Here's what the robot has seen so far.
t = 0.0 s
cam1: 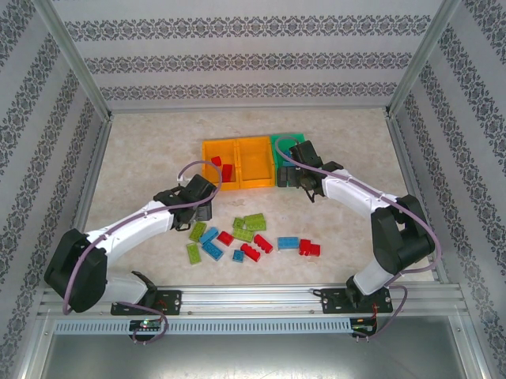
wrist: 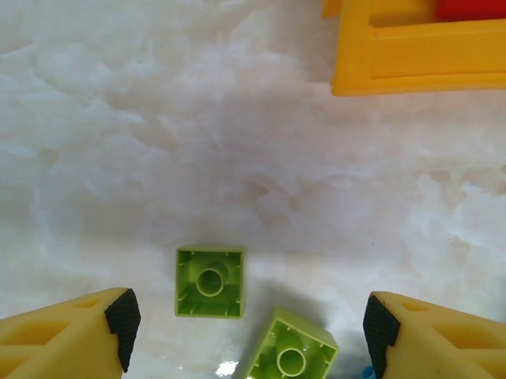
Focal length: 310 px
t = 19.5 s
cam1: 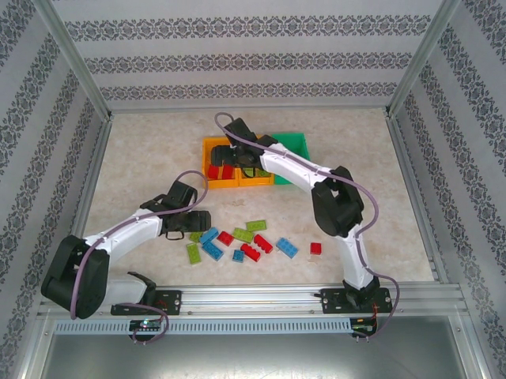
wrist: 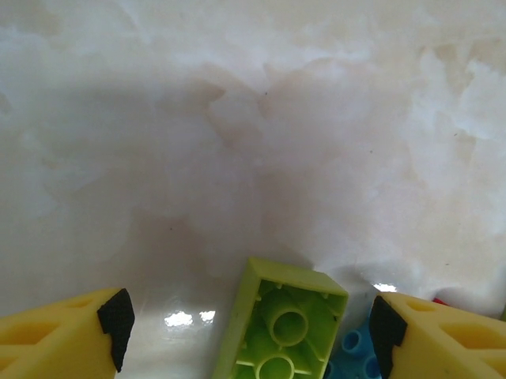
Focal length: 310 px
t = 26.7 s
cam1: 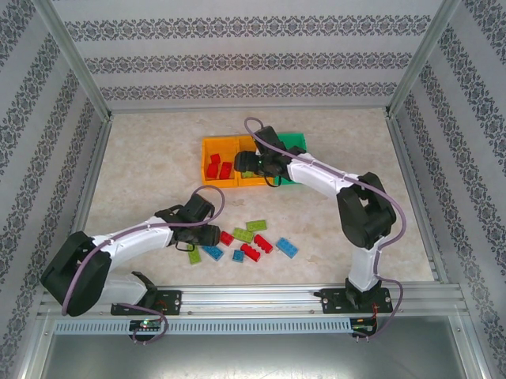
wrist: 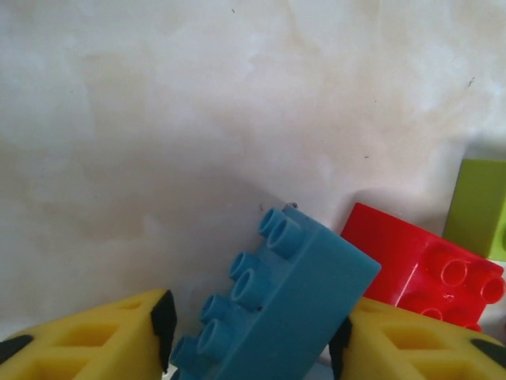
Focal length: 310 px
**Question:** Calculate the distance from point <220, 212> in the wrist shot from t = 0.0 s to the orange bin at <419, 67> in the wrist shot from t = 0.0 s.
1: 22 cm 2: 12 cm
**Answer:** 2

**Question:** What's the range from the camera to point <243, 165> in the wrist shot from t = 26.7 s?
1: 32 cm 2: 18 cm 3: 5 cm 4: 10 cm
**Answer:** 4

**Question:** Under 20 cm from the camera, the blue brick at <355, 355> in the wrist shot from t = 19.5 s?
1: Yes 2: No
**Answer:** 1

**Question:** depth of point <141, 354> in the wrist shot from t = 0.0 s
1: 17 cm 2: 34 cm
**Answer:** 1

